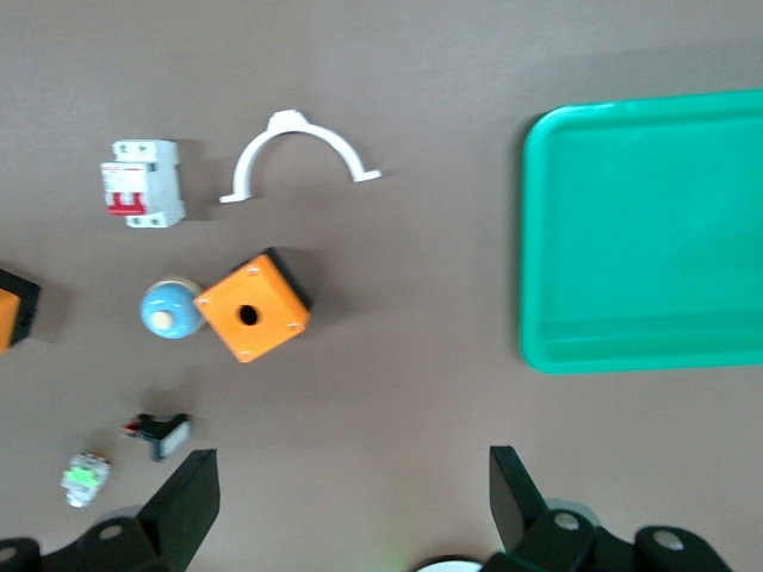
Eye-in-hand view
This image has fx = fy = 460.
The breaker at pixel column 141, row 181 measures 2.6 in across.
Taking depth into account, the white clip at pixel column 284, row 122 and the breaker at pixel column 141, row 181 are 5.3 in apart.
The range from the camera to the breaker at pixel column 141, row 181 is 15.7 in.
